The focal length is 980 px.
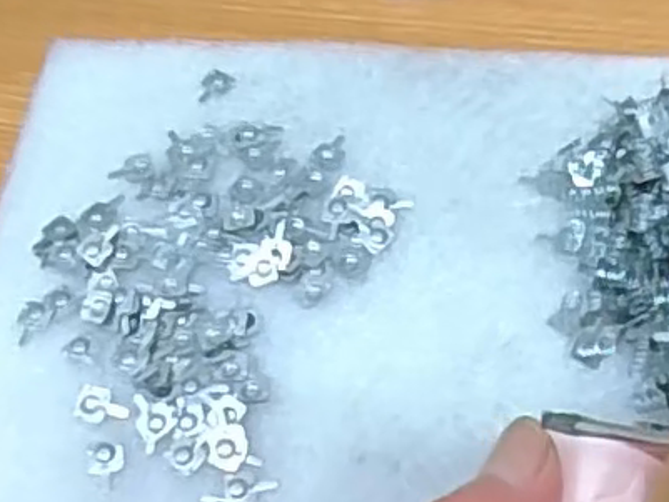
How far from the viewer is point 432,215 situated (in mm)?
301

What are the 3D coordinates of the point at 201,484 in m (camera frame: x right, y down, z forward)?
(-0.036, 0.062, 0.261)

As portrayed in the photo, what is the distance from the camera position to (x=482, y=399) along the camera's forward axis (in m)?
0.272

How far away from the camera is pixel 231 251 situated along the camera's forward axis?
0.975ft

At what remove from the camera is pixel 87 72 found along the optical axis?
0.335 meters

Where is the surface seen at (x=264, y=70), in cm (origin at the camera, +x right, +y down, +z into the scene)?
(-2.4, -6.2, 33.6)

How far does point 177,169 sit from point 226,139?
19 mm

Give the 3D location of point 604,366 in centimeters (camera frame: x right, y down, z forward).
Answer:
(7.5, 3.2, 27.0)

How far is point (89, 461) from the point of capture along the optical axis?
26.5 centimetres

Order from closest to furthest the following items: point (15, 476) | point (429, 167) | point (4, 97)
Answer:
1. point (15, 476)
2. point (429, 167)
3. point (4, 97)

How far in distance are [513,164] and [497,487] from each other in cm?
14.4

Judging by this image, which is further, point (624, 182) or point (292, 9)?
point (292, 9)

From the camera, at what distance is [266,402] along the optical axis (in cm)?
27.2

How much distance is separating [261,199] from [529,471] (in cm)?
14.3

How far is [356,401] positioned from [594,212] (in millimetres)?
89

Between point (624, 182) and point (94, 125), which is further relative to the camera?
point (94, 125)

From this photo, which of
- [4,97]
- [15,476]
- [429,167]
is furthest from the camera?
[4,97]

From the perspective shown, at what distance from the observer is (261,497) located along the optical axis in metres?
0.259

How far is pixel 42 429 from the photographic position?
27.0cm

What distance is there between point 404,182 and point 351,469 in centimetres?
9.3

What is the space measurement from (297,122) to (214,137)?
0.091ft

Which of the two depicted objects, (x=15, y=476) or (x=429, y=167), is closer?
(x=15, y=476)

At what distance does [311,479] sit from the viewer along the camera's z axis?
0.262 meters
